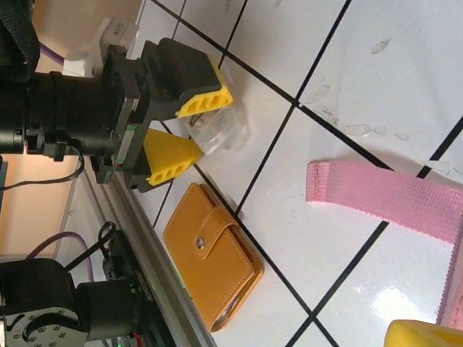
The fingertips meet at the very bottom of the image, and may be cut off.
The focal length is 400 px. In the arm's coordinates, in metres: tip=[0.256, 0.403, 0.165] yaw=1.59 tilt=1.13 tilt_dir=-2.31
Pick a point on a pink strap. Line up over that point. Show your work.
Pink strap: at (427, 207)
Going straight down, the gripper lands at: (435, 312)
Offset right in the image ≈ -0.012 m
Offset up in the image ≈ 0.046 m
Image right, in the arm's axes = (cos(yaw), sin(yaw)) = (cos(1.59), sin(1.59)) = (-0.019, 1.000)
Image up, in the arm's axes = (-sin(yaw), cos(yaw)) = (-1.000, -0.019)
Move = offset right * image right + offset up * image up = -0.012 * (-0.019, 1.000) + 0.046 * (-1.000, -0.019) = (-0.046, -0.013) m
Target = tip + move = (0.256, 0.403) + (-0.046, -0.013) = (0.210, 0.390) m
Length of the move = sqrt((-0.046)^2 + (-0.013)^2) = 0.048 m
Lined up before moving (within 0.02 m)? 0.048 >= 0.02, so no
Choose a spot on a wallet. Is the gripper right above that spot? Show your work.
Wallet: at (220, 267)
Going straight down, the gripper lands at: (435, 312)
Offset right in the image ≈ -0.168 m
Offset up in the image ≈ 0.024 m
Image right, in the arm's axes = (cos(yaw), sin(yaw)) = (cos(1.59), sin(1.59)) = (-0.019, 1.000)
Image up, in the arm's axes = (-sin(yaw), cos(yaw)) = (-1.000, -0.019)
Move = offset right * image right + offset up * image up = -0.168 * (-0.019, 1.000) + 0.024 * (-1.000, -0.019) = (-0.021, -0.168) m
Target = tip + move = (0.256, 0.403) + (-0.021, -0.168) = (0.235, 0.235) m
Length of the move = sqrt((-0.021)^2 + (-0.168)^2) = 0.169 m
Lined up (within 0.02 m)? 0.169 >= 0.02, so no
